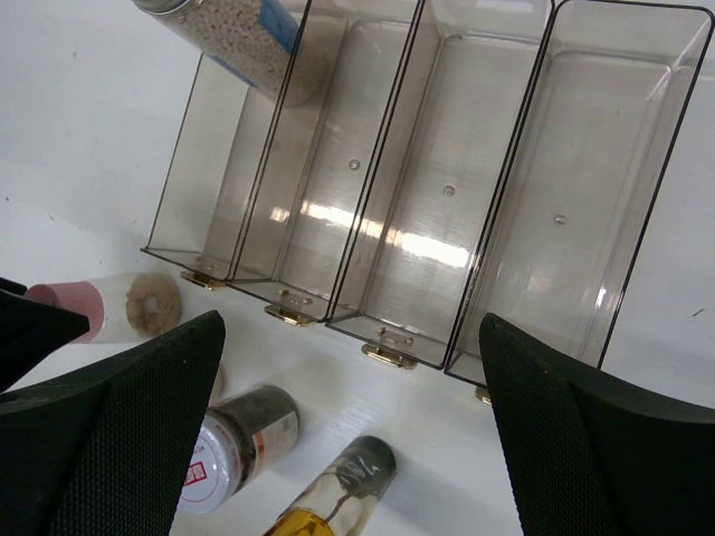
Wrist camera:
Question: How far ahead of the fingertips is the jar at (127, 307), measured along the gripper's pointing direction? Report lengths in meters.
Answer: Still 0.155 meters.

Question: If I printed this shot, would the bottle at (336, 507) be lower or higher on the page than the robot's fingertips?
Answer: The bottle at (336, 507) is lower in the shot.

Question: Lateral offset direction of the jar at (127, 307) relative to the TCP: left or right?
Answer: That's left.

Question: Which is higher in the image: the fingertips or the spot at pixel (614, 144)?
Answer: The spot at pixel (614, 144) is higher in the image.

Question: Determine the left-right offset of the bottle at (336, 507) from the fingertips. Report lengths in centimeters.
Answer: I'd say 1.1 centimeters to the left.

